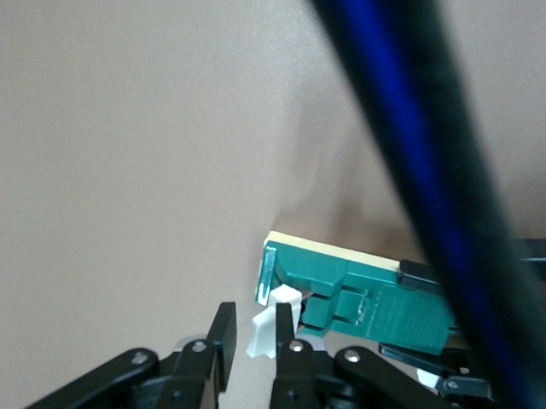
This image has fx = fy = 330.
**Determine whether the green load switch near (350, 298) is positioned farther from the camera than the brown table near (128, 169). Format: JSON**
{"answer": false}

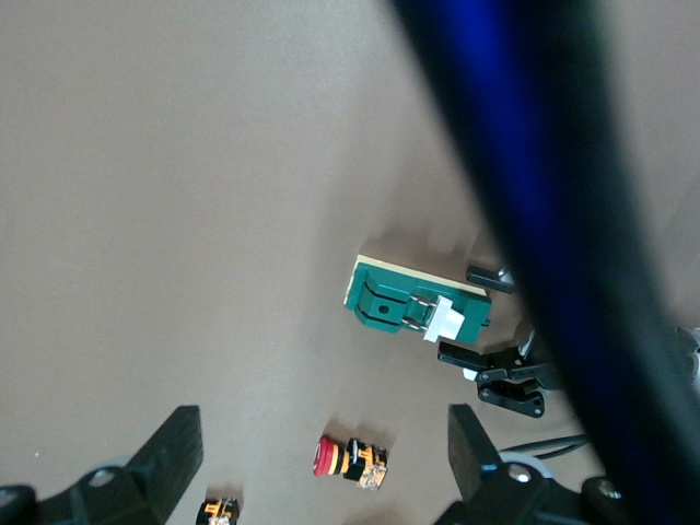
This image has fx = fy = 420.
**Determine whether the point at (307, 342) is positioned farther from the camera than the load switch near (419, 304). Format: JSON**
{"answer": true}

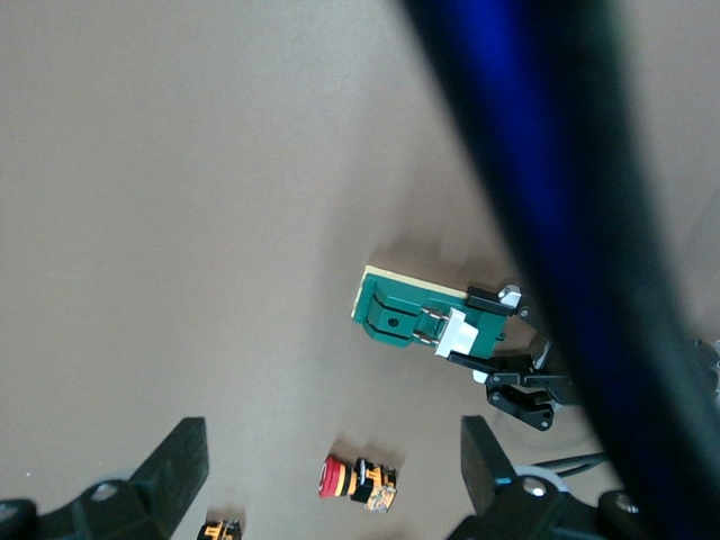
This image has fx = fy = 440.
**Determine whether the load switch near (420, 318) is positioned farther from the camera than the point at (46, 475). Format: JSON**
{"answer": false}

